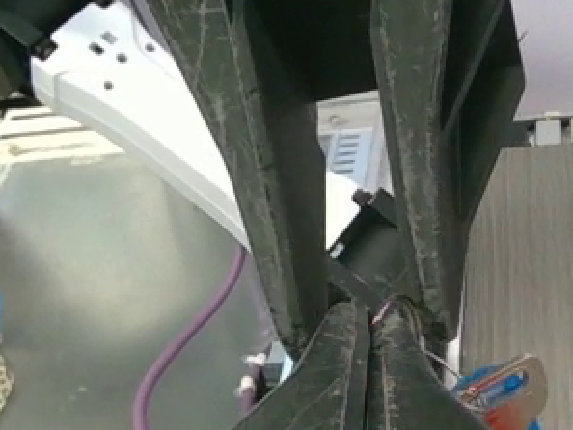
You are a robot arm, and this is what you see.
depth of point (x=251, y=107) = 6.3 inches
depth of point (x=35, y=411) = 25.2 inches
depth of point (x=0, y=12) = 18.4 inches
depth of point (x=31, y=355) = 26.8 inches
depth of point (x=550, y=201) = 24.8 inches
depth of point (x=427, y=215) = 6.0 inches
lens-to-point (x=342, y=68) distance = 7.9 inches
